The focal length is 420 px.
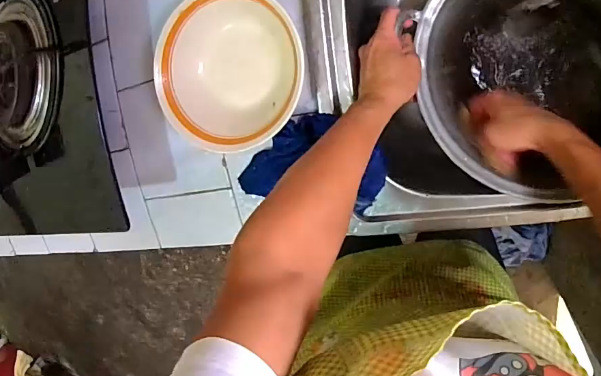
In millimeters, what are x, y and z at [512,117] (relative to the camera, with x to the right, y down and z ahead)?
(221, -77, 400)

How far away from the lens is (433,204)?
46.8cm

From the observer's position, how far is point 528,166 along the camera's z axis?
47.6 centimetres

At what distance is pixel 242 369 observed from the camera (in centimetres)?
23.6

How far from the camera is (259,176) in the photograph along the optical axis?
0.502 metres

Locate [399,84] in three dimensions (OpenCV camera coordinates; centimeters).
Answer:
(9.7, -10.5, 41.0)

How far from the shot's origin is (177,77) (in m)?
0.478

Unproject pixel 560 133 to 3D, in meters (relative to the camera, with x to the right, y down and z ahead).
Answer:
(0.255, -0.057, 0.358)

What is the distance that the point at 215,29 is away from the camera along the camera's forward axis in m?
0.439

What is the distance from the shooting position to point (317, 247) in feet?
1.096

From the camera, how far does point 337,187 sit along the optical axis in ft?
1.188

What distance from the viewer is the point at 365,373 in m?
0.226
